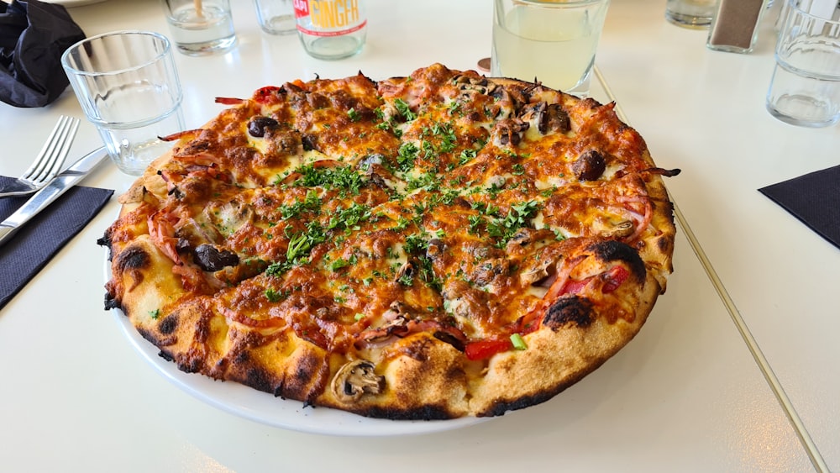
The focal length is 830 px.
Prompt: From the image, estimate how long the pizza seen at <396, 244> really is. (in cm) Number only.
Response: 30.0

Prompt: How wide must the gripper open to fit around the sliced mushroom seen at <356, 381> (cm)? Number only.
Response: 2.3

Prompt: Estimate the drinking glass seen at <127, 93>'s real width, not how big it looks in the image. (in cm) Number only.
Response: 7.2

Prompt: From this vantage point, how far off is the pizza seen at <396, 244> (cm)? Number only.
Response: 44.5

